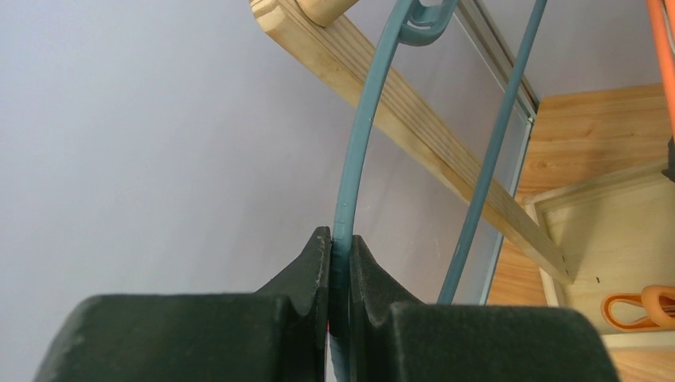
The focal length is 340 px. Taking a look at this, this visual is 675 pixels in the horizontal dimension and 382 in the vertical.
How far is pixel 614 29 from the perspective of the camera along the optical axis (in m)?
0.511

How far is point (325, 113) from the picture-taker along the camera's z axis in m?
0.385

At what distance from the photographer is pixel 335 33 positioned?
7.43 inches

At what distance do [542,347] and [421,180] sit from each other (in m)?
0.485

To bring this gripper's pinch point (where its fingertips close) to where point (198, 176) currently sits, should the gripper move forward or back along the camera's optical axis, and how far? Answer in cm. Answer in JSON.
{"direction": "forward", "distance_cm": 15.2}

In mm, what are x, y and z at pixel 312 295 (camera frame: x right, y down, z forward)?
(-7, 23, 78)

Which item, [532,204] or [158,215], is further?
[532,204]

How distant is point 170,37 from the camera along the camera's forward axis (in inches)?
11.03

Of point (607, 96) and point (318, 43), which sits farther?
point (607, 96)

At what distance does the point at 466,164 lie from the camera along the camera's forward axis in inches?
11.76

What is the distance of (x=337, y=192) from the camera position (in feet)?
1.327

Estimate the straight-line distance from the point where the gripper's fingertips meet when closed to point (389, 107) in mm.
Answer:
108

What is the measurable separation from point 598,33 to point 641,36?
2.15 inches

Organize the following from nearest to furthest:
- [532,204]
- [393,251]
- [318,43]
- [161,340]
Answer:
[161,340], [318,43], [393,251], [532,204]

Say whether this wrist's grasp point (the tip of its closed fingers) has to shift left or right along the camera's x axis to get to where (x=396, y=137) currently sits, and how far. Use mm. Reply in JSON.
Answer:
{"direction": "right", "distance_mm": 38}

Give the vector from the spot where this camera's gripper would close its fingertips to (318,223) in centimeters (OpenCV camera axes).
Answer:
(-2.7, 1.4, 24.2)

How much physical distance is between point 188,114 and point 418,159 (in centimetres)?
19.6

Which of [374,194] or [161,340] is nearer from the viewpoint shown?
[161,340]

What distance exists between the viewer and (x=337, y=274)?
0.116 metres

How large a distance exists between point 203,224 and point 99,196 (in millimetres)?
81

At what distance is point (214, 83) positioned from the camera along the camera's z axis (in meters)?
0.304

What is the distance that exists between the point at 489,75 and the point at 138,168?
1.898 feet

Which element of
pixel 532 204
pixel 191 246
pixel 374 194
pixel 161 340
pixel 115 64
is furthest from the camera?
pixel 532 204

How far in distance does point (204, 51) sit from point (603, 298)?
0.594m

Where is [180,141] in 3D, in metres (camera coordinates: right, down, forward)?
(-0.138, -0.045, 0.289)

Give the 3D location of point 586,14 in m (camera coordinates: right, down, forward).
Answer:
(0.364, -0.270, 0.509)

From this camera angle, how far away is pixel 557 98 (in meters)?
0.666
